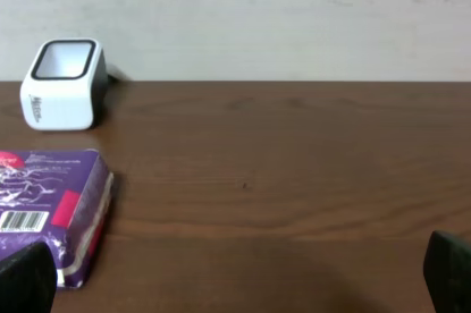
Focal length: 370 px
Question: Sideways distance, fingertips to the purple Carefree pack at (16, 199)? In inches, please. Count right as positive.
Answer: -6.4

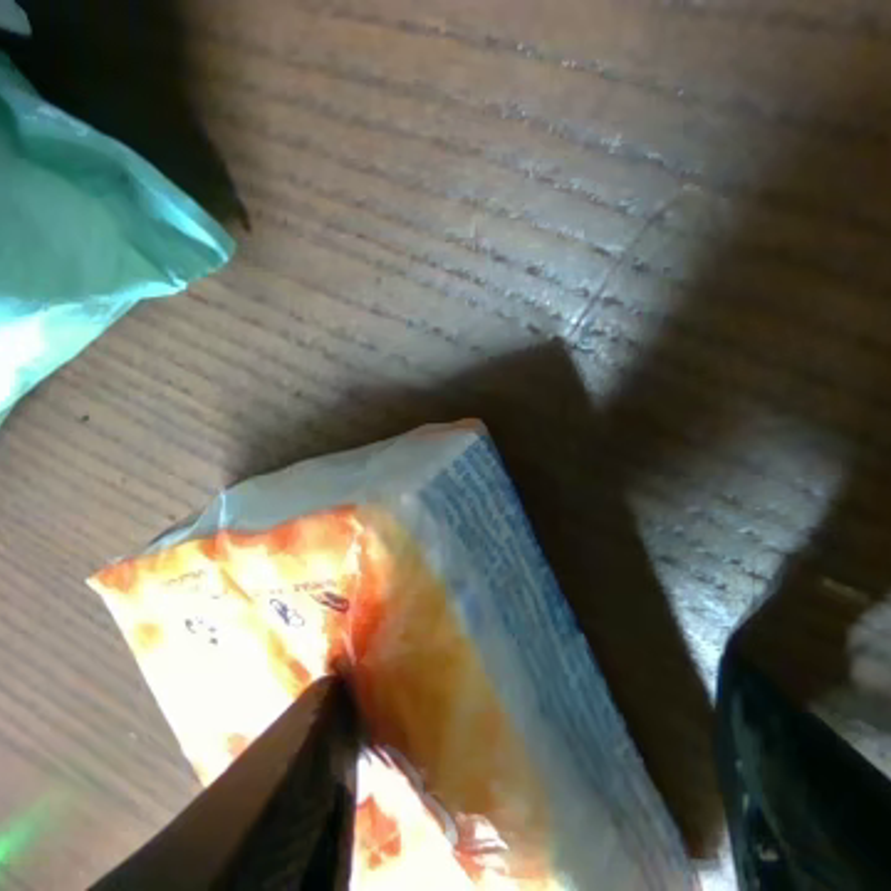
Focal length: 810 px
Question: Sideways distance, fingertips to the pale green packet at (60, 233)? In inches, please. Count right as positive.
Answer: -2.0

